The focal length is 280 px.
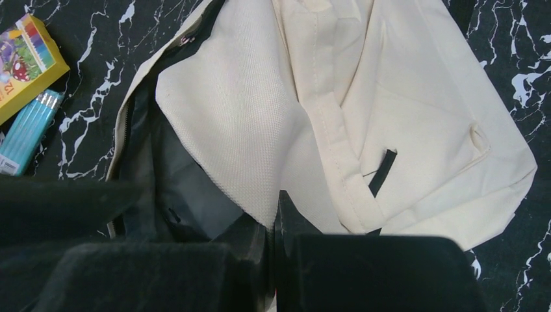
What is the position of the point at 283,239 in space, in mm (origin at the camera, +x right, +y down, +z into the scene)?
(2, 23, 81)

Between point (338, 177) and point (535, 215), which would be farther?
point (535, 215)

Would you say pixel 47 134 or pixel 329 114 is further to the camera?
pixel 47 134

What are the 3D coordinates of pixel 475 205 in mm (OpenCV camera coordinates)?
(226, 52, 315)

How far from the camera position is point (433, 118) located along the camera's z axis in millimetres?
315

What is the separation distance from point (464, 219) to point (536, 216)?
88 mm

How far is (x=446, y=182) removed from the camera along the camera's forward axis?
0.310m

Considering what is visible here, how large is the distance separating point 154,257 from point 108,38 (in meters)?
0.411

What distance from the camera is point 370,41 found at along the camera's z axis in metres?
0.310

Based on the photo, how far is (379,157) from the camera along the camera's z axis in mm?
309

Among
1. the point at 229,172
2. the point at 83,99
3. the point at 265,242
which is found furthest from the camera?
the point at 83,99

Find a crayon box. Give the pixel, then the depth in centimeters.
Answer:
(29, 58), 32.8 centimeters

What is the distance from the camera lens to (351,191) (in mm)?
286

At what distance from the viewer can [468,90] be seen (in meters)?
0.320

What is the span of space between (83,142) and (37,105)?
68 millimetres

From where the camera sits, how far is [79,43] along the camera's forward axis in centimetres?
35.6

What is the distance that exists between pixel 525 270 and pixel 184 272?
16.94 inches

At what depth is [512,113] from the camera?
32.4cm
